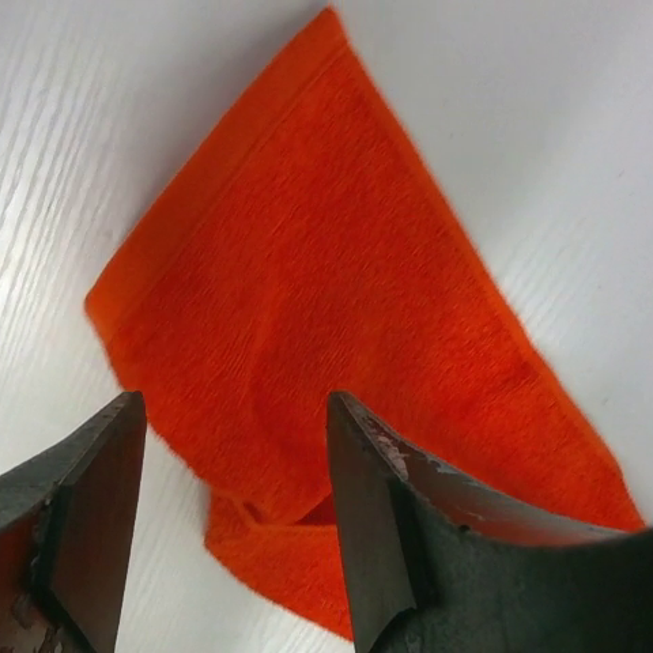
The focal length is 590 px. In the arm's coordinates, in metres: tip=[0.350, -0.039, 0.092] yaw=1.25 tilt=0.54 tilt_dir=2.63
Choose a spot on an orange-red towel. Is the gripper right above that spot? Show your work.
Orange-red towel: pixel (294, 285)
Going straight down, the gripper lands at: (212, 313)
Offset right in the image ≈ 0.031 m
Offset up in the image ≈ 0.009 m
Image right, in the arm's axes = (cos(yaw), sin(yaw)) = (cos(1.25), sin(1.25)) = (0.315, 0.949)
Image up, in the arm's axes = (-sin(yaw), cos(yaw)) = (-0.949, 0.315)
Move = offset right × image right + offset up × image up = 0.031 × (0.315, 0.949) + 0.009 × (-0.949, 0.315) = (0.001, 0.032) m
Target = tip + move = (0.350, -0.039) + (0.001, 0.032) = (0.351, -0.007) m
Length of the move = √(0.001² + 0.032²) = 0.032 m
Lined up (within 0.02 m)? 0.032 ≥ 0.02, so no
